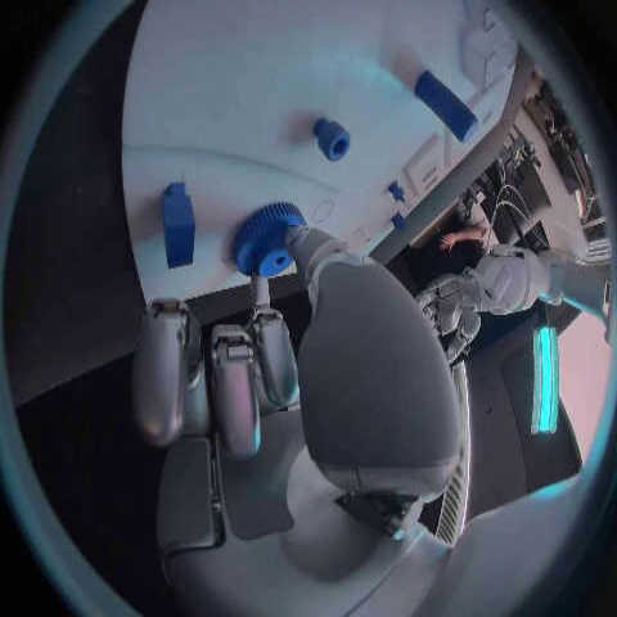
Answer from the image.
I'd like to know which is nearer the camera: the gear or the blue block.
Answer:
blue block
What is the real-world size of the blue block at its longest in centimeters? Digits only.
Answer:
3.3
